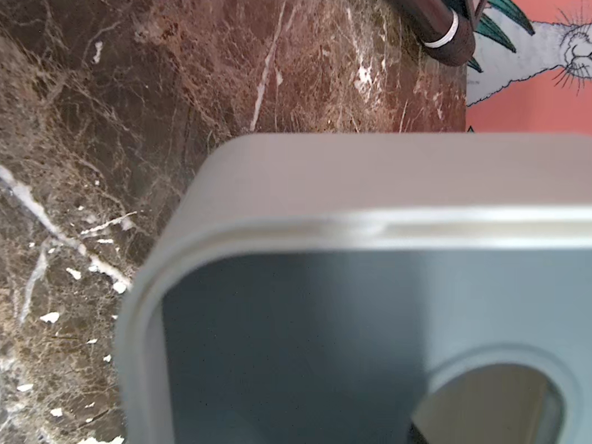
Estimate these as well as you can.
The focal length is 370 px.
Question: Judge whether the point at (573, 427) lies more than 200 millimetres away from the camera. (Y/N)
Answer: N

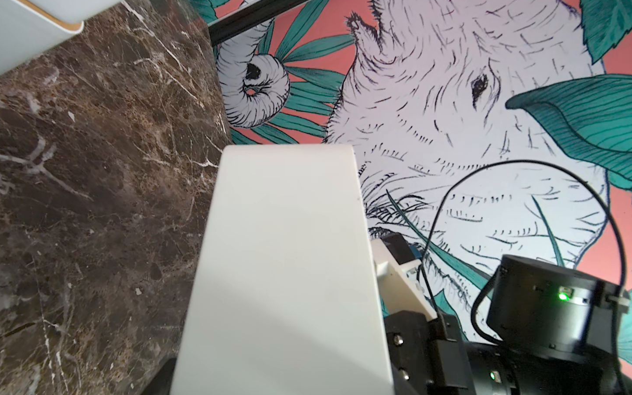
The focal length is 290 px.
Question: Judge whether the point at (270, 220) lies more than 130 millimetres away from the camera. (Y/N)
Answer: N

